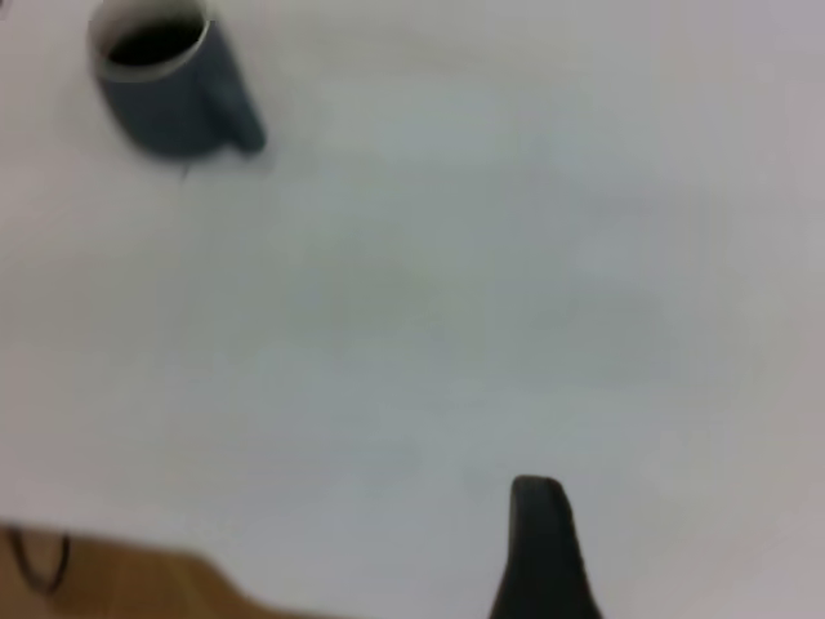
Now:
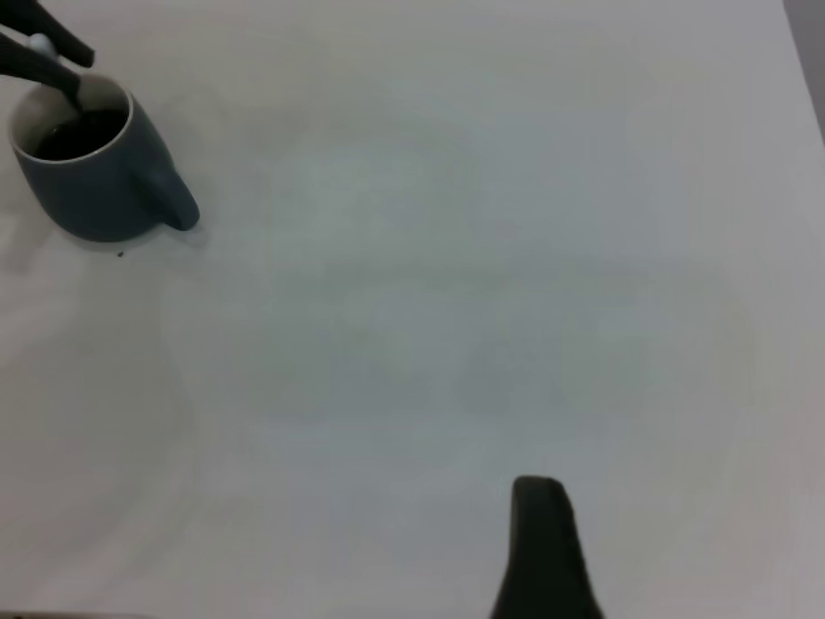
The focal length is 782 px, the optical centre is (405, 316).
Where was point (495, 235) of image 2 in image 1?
[566, 187]
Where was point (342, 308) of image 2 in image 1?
[401, 250]
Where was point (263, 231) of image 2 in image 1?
[328, 162]
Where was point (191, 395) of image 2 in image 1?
[245, 322]
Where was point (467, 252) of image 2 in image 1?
[534, 202]
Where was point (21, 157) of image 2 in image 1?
[93, 66]
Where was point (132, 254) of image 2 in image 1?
[196, 174]
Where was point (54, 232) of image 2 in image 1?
[121, 144]
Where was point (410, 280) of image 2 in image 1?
[473, 227]
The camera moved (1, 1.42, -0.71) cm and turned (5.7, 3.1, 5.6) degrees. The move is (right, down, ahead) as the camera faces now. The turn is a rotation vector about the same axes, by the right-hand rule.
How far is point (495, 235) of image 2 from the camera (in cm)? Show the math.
In image 1: (566, 187)
Lens distortion: small
Corrected for the turn = (566, 187) rotated by (-5.7, -3.1, -5.6) degrees = (511, 254)
Parallax in y = 254 - 235 = 19 px
Pixels from centre = 254 - 316 = -62 px
Depth = (focal length · move down - pixels from centre · move ahead) / parallax = (782 · 1.42 - (-62) · (-0.71)) / 19 = (1110.44 - 44.02) / 19 = 1066.42 / 19 = 56.1 cm
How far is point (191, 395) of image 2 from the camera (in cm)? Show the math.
In image 1: (245, 322)
Lens distortion: small
Corrected for the turn = (245, 322) rotated by (-5.7, -3.1, -5.6) degrees = (204, 419)
Parallax in y = 419 - 395 = 24 px
Pixels from centre = 419 - 316 = 103 px
Depth = (focal length · move down - pixels from centre · move ahead) / parallax = (782 · 1.42 - 103 · (-0.71)) / 24 = (1110.44 - (-73.13)) / 24 = 1183.57 / 24 = 49.3 cm
